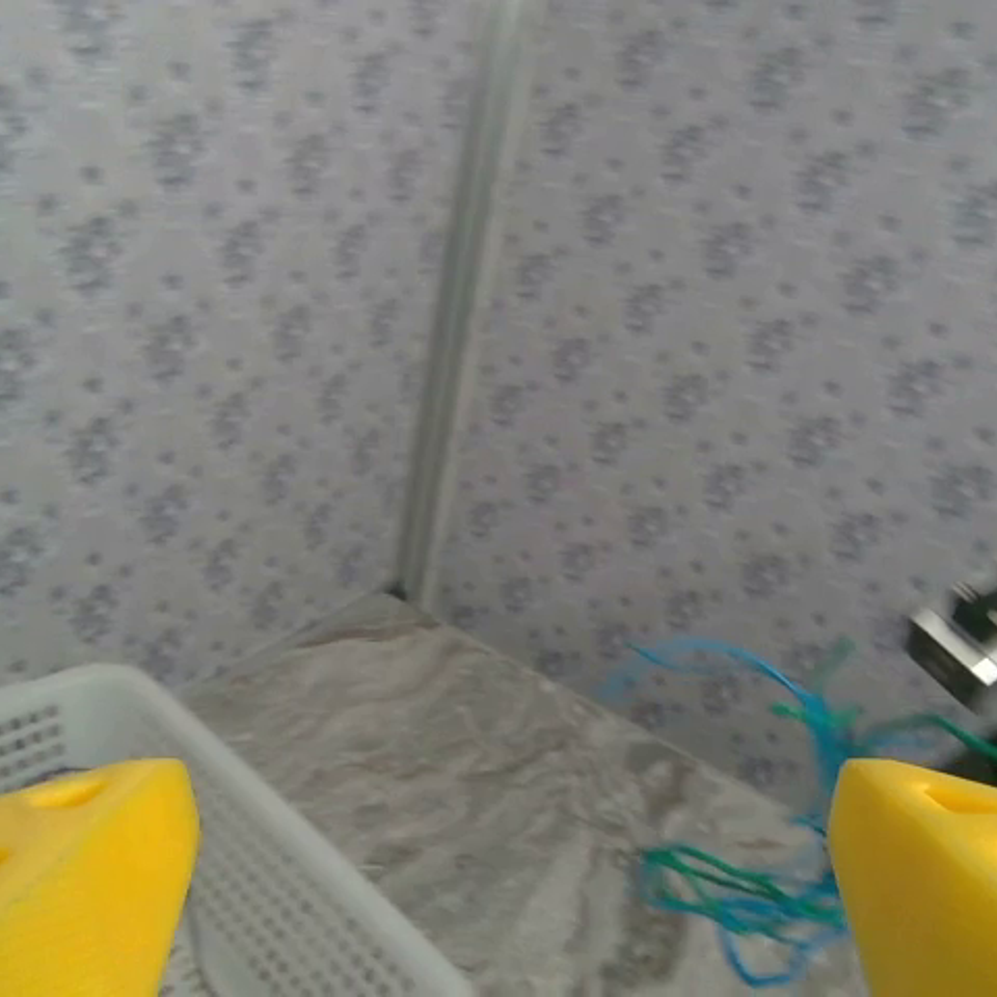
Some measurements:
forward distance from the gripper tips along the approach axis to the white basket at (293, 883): 0.236 metres
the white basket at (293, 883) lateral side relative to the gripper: left
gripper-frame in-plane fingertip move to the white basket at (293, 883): 0.116 metres to the left; 0.305 metres down
